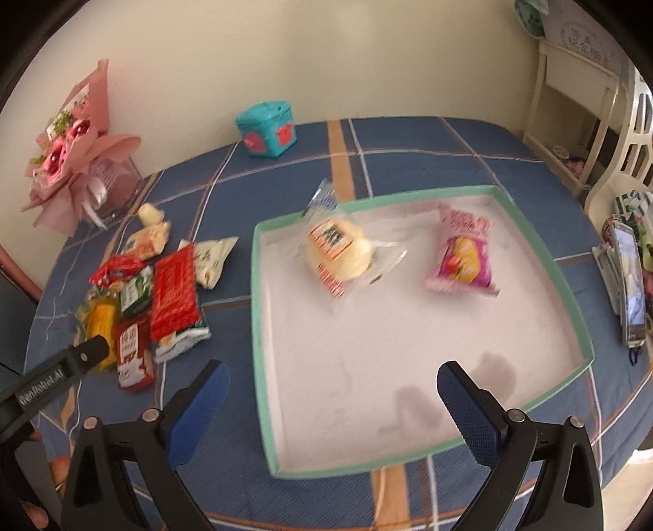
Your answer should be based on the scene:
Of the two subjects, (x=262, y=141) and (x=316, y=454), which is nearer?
(x=316, y=454)

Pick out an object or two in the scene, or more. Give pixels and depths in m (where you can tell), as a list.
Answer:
- green-rimmed tray (256, 286): 0.211 m
- glossy pink packet (463, 255): 0.188 m
- teal box (267, 129): 0.329 m
- pink paper bouquet (77, 159)

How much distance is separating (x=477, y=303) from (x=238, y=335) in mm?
224

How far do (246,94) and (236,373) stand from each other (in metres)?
0.488

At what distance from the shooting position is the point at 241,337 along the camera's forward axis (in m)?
0.219

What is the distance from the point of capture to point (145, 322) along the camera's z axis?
0.739 feet

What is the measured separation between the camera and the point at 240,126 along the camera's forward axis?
33.4 cm

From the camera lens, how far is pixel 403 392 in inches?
6.95

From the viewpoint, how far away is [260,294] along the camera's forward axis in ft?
0.688

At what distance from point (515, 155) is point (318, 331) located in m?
0.480

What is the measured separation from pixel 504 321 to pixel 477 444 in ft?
0.554

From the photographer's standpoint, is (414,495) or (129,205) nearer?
(414,495)

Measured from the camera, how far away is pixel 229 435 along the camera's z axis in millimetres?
172

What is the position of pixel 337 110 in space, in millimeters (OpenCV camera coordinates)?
(12, -356, 416)

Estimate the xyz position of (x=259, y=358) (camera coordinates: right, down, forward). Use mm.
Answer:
(-54, 53, 178)

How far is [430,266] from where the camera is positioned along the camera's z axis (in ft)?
0.753

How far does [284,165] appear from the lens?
0.352 m

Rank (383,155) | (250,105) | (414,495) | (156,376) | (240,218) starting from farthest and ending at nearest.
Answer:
(250,105)
(383,155)
(240,218)
(156,376)
(414,495)
